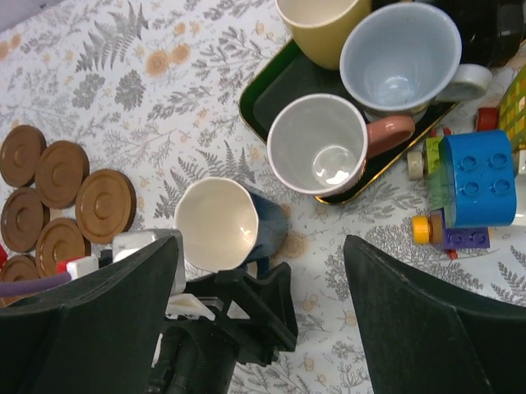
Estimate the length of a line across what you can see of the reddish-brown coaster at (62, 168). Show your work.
True size ≈ 11.0 cm
Edge pixels: (45, 204), (75, 143)
Size in the image = √((75 - 45)² + (204 - 143)²) = 68 px
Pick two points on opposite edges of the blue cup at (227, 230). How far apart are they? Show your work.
True size ≈ 7.9 cm
Edge pixels: (211, 271), (245, 185)
Size in the image = √((245 - 211)² + (271 - 185)²) = 92 px
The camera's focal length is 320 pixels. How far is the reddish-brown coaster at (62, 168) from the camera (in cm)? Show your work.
Depth = focal length × true size / size in the image = 320 × 11.0 / 68 = 51.8 cm
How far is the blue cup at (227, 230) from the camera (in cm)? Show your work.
Depth = focal length × true size / size in the image = 320 × 7.9 / 92 = 27.5 cm
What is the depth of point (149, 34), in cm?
47.6
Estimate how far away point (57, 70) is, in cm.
54.7
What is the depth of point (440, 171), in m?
0.235
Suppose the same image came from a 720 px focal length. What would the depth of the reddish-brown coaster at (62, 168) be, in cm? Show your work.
Depth = focal length × true size / size in the image = 720 × 11.0 / 68 = 116.5 cm
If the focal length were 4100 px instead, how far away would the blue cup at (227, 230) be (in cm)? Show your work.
Depth = focal length × true size / size in the image = 4100 × 7.9 / 92 = 352.1 cm
